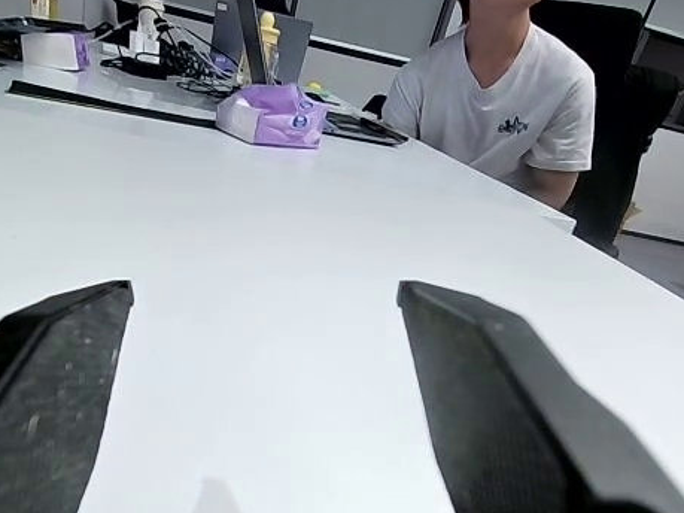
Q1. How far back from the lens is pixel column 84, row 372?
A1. It's about 7.4 cm away.

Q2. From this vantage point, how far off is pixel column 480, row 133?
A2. 95.0 cm from the camera.

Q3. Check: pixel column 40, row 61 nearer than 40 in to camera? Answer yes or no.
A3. yes

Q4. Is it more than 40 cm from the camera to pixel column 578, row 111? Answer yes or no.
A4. yes

